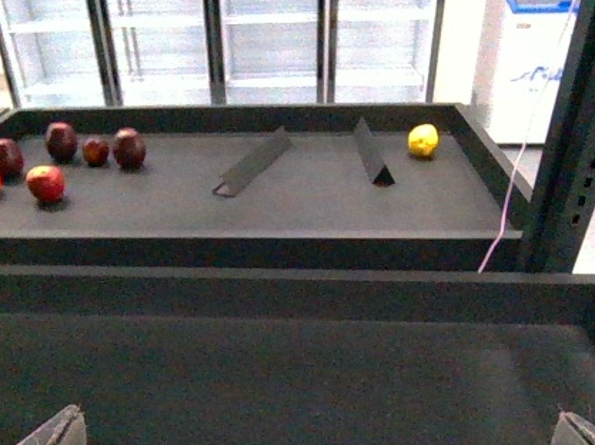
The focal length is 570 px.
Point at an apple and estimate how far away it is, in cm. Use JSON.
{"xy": [44, 178], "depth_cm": 114.4}
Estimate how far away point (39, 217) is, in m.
1.111
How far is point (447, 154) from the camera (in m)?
1.373
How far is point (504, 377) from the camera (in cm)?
71.7
